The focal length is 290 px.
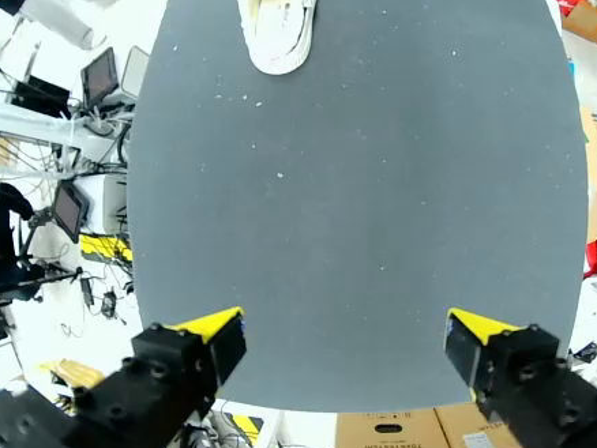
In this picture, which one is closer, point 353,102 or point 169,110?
point 353,102

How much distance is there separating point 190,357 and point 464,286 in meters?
0.330

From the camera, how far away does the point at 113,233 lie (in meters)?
0.964

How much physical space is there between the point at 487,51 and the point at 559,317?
0.413 metres

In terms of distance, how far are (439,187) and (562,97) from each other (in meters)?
0.268

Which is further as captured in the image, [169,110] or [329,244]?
[169,110]

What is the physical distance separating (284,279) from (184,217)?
0.155m

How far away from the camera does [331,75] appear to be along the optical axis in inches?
12.44

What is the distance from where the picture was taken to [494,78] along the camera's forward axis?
27.7 centimetres

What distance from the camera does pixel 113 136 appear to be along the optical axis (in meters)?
1.063

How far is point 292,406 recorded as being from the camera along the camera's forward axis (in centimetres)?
35.4

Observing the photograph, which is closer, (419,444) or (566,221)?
(566,221)

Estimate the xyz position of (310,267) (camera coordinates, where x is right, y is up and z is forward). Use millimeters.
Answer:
(13, -51, 335)

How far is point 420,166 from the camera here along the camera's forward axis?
0.304 meters

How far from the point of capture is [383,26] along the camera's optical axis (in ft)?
0.983

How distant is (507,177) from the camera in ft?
0.933

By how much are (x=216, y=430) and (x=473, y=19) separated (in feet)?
6.010

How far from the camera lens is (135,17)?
120.3 cm

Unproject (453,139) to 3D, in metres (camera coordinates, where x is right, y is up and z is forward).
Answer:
(0.183, 0.100, 0.295)

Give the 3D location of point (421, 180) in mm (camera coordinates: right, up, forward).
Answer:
(141, 50, 305)

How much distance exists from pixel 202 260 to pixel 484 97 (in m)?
0.424
